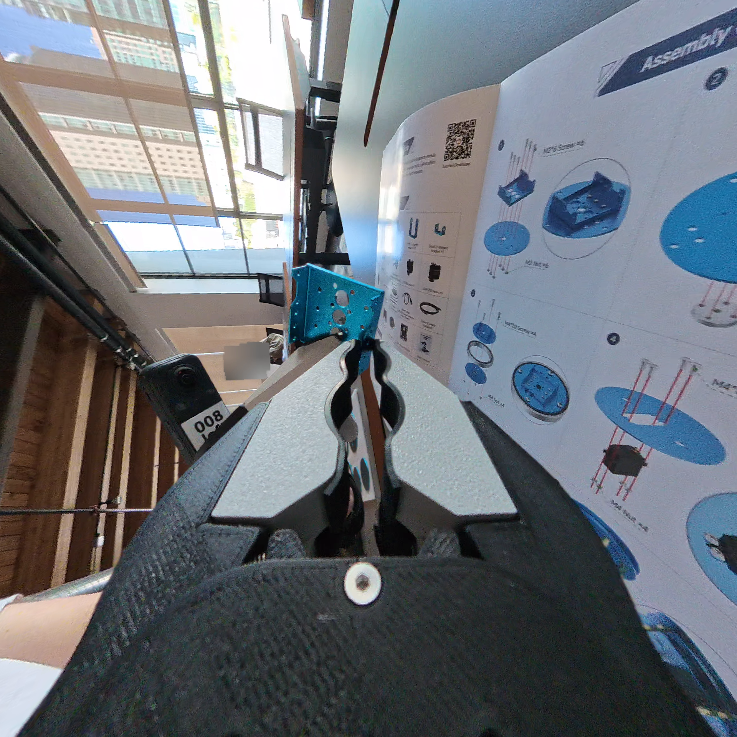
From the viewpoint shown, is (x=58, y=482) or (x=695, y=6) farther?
(x=58, y=482)

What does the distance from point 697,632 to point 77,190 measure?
5021 millimetres

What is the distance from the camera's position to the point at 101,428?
4.25 metres

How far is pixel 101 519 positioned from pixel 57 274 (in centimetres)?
299.2

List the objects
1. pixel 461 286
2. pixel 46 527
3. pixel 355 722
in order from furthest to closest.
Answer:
pixel 46 527 → pixel 461 286 → pixel 355 722

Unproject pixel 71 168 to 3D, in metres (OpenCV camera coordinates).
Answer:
(-3.022, -2.037, 3.147)

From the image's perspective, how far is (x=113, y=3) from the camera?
2.25 m

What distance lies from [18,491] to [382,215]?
4.71 metres

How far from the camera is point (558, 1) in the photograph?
0.14 meters

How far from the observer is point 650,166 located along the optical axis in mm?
113

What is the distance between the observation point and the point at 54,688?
4.4 cm

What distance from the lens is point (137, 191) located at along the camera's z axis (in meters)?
3.49

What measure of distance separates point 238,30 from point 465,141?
365.0cm

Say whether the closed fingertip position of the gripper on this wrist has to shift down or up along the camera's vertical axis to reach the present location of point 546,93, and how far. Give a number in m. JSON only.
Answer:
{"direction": "up", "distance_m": 0.119}

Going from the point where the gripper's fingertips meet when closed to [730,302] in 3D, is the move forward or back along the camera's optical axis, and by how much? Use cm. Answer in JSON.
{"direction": "back", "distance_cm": 5.7}

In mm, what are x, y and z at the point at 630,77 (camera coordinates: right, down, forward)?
(99, -110, 116)

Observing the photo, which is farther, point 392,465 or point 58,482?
point 58,482

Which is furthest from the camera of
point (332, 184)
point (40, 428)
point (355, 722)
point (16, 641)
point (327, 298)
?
point (40, 428)

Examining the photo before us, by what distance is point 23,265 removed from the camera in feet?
9.17

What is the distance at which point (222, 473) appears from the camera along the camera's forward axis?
0.07 metres

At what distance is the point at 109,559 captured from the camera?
415.1 cm

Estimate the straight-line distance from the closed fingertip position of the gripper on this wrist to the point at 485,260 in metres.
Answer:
0.10

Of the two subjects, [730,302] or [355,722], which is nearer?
[355,722]

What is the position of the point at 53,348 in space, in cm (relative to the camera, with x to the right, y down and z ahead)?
(-386.7, -24.3, 379.6)

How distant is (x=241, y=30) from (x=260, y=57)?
7.72 inches

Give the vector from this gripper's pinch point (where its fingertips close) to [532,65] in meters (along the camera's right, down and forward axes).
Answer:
(0.084, -0.139, 0.002)

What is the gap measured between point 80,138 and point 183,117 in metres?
1.00
